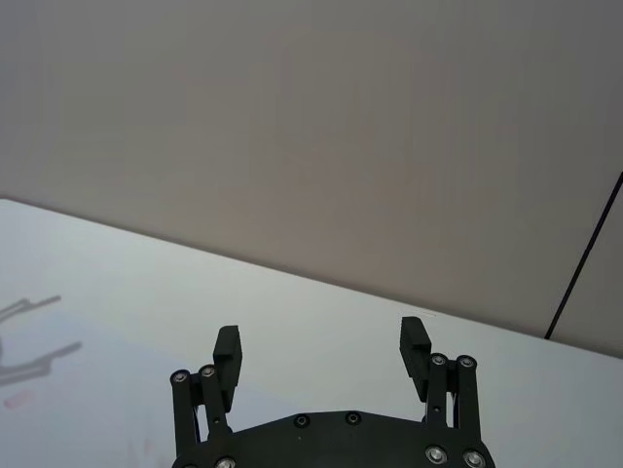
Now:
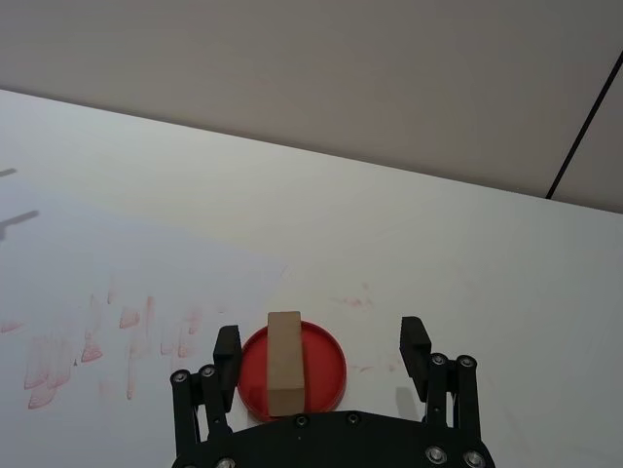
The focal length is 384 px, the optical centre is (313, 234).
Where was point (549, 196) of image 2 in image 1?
[547, 336]
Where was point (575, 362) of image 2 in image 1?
out of view
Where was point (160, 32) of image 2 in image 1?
[197, 181]
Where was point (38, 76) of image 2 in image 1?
[82, 205]
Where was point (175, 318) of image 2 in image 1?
out of view
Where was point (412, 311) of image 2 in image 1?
hidden
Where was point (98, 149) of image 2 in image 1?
[133, 283]
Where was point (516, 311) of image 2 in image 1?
out of view
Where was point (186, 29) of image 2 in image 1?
[221, 181]
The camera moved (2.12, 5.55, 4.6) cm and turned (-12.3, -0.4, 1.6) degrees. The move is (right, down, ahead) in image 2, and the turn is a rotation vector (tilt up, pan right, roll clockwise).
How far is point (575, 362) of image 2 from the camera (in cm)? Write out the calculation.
Same point in image 1: out of view, so can't triangulate
Estimated depth ≈ 25.6 cm
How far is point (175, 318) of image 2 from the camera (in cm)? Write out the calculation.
Same point in image 1: out of view, so can't triangulate
Estimated depth ≈ 26.3 cm
